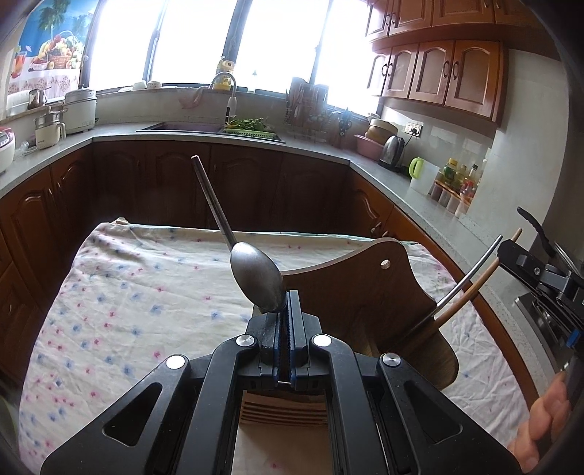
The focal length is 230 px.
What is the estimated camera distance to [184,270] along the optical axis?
314 millimetres

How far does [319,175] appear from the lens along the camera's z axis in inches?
44.72

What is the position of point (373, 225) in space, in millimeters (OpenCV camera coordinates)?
(383, -58, 883)

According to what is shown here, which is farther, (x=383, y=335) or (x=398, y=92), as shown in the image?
(x=398, y=92)

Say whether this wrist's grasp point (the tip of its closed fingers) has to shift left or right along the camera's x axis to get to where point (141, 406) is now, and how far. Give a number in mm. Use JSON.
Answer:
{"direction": "left", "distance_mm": 44}

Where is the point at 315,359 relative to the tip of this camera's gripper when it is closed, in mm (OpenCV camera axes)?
(13, 9, -57)

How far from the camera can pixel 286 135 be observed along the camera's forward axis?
132.5 centimetres

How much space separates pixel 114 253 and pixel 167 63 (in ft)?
5.848

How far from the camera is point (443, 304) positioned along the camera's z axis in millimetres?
139

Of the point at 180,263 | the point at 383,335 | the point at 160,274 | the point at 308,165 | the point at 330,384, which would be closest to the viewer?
the point at 330,384

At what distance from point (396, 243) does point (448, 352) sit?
0.313 ft

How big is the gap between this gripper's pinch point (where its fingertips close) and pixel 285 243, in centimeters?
28.4

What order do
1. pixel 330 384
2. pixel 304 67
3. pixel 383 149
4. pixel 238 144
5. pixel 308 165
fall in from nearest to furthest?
pixel 330 384 → pixel 238 144 → pixel 308 165 → pixel 383 149 → pixel 304 67

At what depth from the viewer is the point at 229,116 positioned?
124.0 cm

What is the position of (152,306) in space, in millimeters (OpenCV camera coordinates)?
(-164, 85, 247)

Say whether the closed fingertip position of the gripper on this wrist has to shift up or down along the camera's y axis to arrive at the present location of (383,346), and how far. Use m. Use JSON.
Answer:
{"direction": "down", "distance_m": 0.053}

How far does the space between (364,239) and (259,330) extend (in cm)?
45.7

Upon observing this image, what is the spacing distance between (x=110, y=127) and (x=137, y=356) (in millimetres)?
1553

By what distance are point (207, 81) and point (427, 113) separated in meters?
1.579

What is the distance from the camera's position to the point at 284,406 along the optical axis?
11.1cm

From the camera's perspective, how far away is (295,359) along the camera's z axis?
0.236ft

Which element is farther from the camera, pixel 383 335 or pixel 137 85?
pixel 137 85

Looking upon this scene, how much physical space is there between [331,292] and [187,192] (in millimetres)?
1128

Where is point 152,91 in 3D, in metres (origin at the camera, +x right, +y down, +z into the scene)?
(-0.915, -1.055, 1.156)

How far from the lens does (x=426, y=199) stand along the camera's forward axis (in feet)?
2.766

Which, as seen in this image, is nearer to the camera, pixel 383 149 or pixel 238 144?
pixel 238 144

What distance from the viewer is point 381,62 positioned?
3.647 ft
